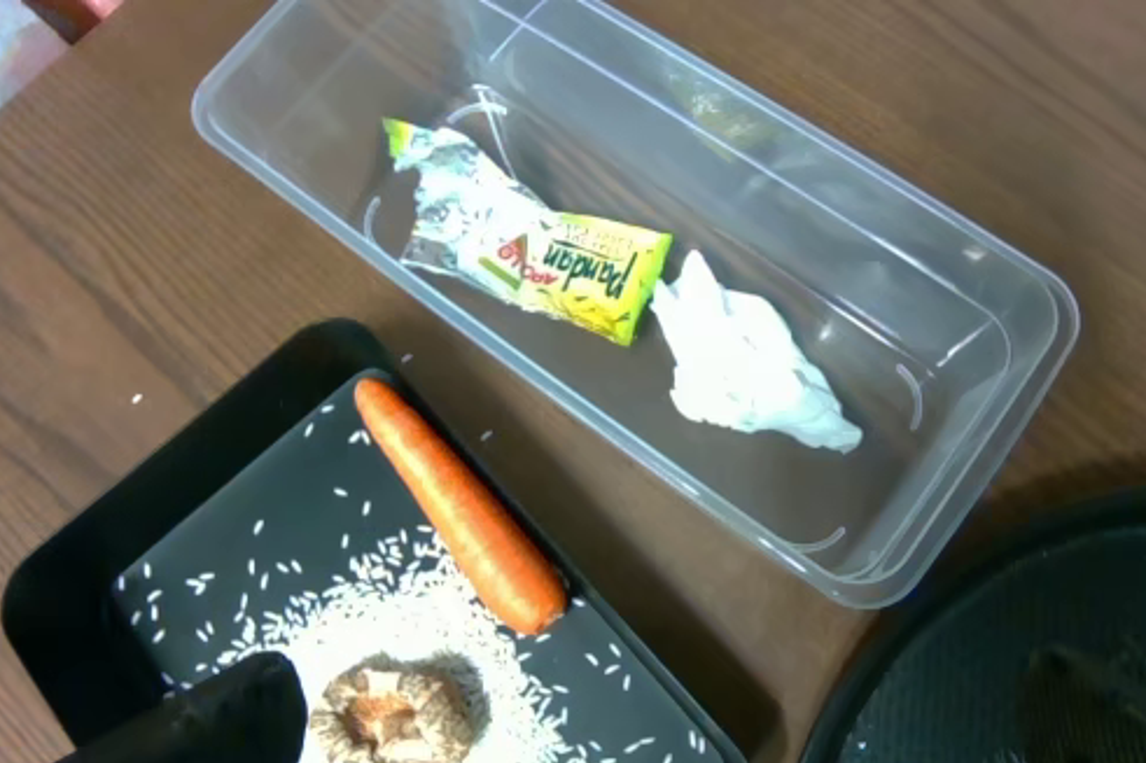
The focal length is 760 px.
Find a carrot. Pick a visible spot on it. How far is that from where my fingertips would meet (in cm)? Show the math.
Where the fingertips would meet: at (653, 688), depth ~ 9.5 cm
Carrot: at (502, 563), depth ~ 31.3 cm
Forward = object depth - fingertip depth = 31.3 - 9.5 = 21.8 cm
Right of the fingertips ~ -6.4 cm
Down from the fingertips ~ 2.5 cm
Distance = sqrt(forward**2 + right**2 + down**2) = sqrt(21.8**2 + (-6.4)**2 + 2.5**2) = 22.9 cm
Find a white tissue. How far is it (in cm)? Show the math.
Location: (752, 388)
Opposite edges: (684, 414), (790, 337)
Span in the image = sqrt((790 - 684)**2 + (414 - 337)**2) = 131 px
True span ~ 5.6 cm
Depth = focal length * true span / span in the image = 760 * 5.6 / 131 = 32.5 cm
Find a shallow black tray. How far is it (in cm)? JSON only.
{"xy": [82, 652], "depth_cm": 32.5}
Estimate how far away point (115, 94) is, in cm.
42.2
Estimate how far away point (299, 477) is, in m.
0.350
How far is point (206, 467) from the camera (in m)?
0.339
